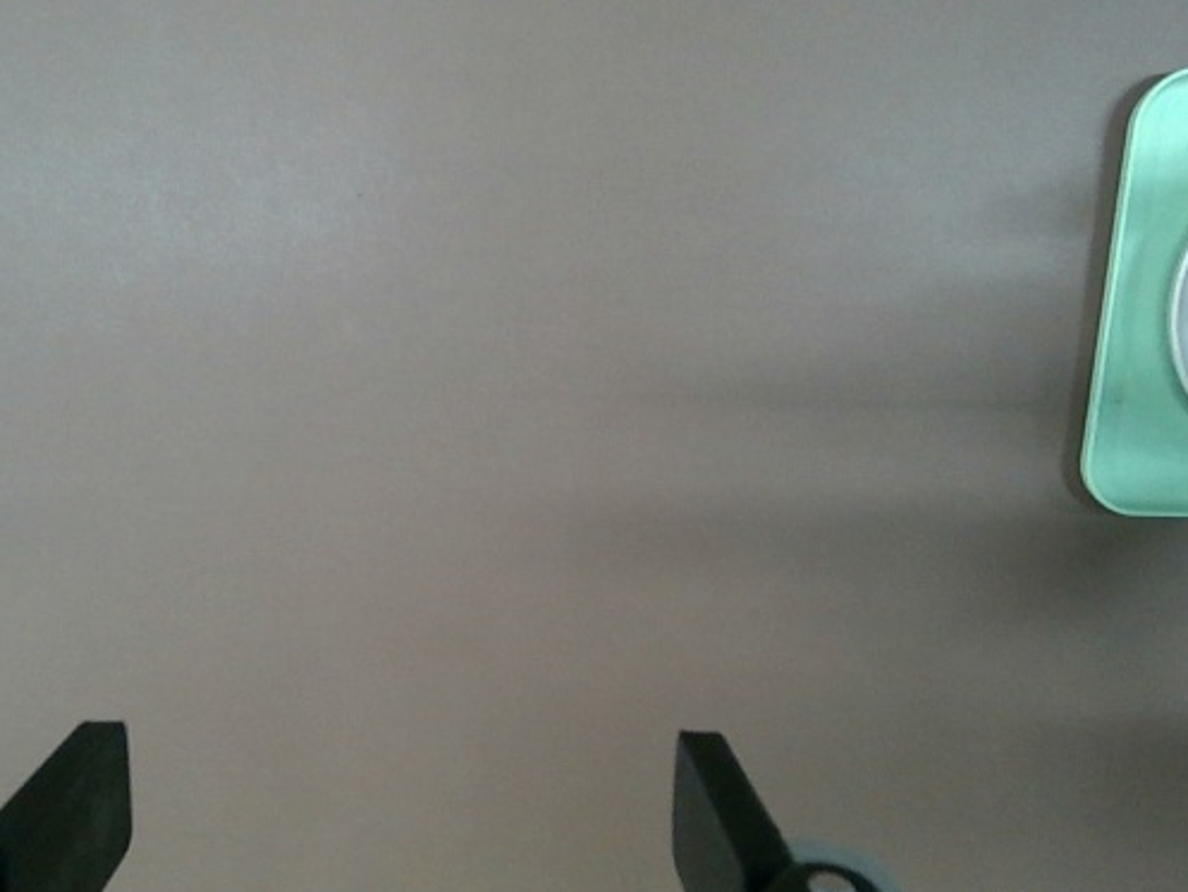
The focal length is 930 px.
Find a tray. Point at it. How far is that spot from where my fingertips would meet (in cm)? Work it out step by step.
Where the fingertips would meet: at (403, 784), depth ≈ 16.4 cm
Tray: at (1148, 328), depth ≈ 55.7 cm
Ahead = object depth - fingertip depth = 55.7 - 16.4 = 39.3 cm
Right of the fingertips ≈ 42.7 cm
Down from the fingertips ≈ -12.6 cm
Total distance = √(ahead² + right² + down²) = √(39.3² + 42.7² + (-12.6)²) = 59.4 cm
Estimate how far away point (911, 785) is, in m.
0.614
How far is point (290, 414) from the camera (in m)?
0.588
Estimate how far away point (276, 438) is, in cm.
59.1
